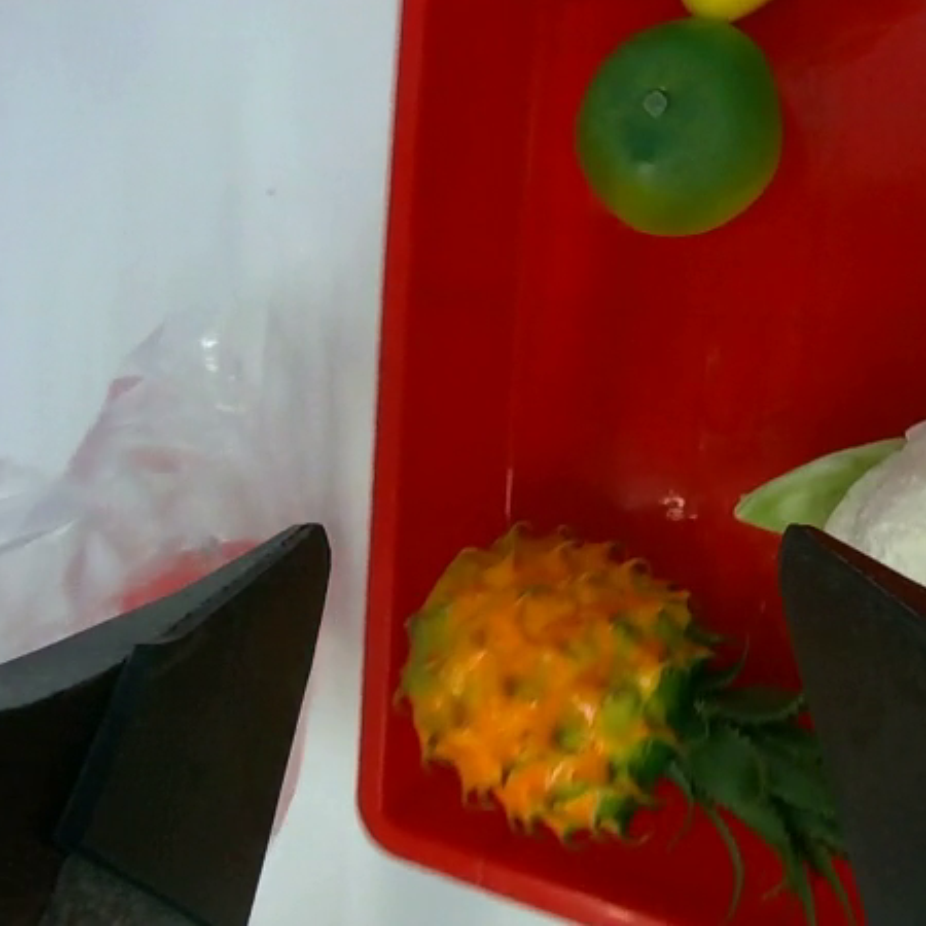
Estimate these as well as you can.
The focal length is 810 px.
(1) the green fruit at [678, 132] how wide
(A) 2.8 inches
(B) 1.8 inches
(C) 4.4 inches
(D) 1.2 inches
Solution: (A)
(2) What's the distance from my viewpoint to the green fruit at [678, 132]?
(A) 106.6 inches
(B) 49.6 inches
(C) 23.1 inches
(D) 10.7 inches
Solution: (D)
